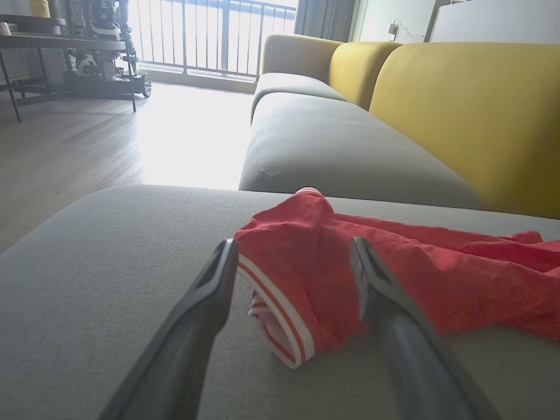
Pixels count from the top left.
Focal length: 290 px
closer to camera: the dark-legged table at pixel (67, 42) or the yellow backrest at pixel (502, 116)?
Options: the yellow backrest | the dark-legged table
the yellow backrest
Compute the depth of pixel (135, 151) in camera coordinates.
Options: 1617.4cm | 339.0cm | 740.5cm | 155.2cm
155.2cm
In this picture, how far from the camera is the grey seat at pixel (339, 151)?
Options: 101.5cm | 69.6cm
69.6cm
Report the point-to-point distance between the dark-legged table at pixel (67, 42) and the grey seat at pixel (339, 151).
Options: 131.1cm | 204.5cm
204.5cm
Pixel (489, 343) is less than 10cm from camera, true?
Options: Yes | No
No
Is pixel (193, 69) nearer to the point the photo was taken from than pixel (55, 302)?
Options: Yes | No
No
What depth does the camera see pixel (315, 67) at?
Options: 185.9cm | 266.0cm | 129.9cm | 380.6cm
266.0cm
